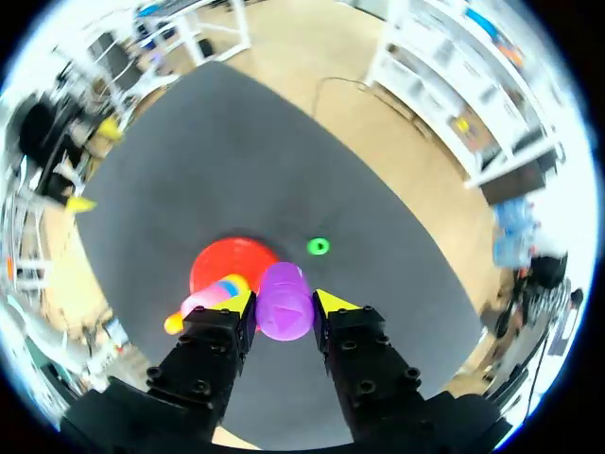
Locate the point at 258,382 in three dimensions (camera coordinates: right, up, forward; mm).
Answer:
(-65, -324, 300)

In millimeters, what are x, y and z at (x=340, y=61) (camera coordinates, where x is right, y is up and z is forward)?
(415, 1340, 1236)

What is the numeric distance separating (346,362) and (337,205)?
306 mm

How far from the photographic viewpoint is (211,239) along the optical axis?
1.125 ft

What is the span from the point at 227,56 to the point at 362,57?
3.926 ft

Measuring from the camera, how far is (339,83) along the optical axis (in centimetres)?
119.4

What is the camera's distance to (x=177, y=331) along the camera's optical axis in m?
0.269

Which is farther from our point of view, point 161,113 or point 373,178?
point 161,113

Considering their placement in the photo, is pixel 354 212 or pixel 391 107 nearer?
pixel 354 212

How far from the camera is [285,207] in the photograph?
350 millimetres

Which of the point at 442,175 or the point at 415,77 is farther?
the point at 442,175

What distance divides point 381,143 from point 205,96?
1.090 m

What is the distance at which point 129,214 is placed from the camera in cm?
35.1

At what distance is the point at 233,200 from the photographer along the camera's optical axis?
0.352 metres

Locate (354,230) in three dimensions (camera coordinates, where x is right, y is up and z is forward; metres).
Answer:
(0.113, -0.016, 0.343)

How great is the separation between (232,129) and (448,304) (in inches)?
24.01

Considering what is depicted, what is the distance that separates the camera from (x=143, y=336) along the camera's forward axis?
0.312 metres

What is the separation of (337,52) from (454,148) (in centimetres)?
124.7

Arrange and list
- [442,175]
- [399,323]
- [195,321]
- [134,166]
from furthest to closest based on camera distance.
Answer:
1. [442,175]
2. [134,166]
3. [399,323]
4. [195,321]

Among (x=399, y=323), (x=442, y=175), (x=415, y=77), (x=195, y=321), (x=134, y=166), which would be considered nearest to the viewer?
(x=195, y=321)

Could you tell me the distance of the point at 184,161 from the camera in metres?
0.365

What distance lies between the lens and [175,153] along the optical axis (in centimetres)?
36.8

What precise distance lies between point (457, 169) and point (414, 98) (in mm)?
611
